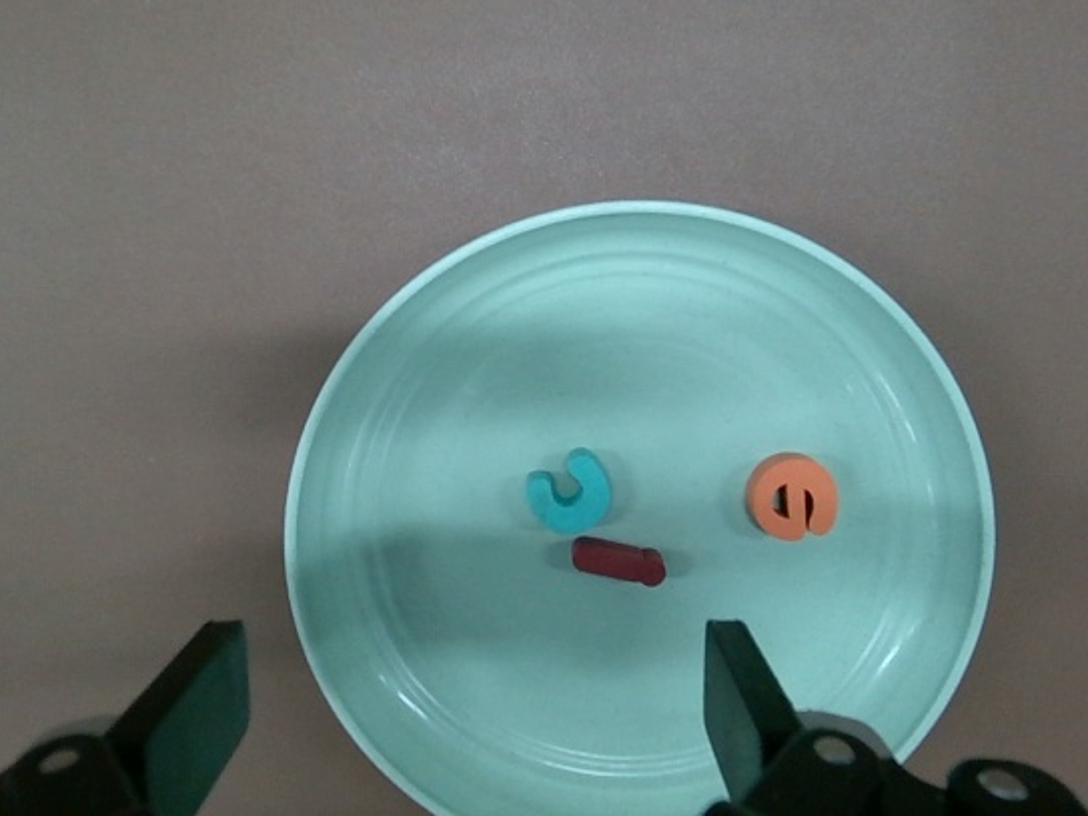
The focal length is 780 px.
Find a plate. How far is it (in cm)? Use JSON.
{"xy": [688, 343], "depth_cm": 23.0}
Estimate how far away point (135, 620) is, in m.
0.252
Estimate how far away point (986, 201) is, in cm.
22.7
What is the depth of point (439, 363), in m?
0.228
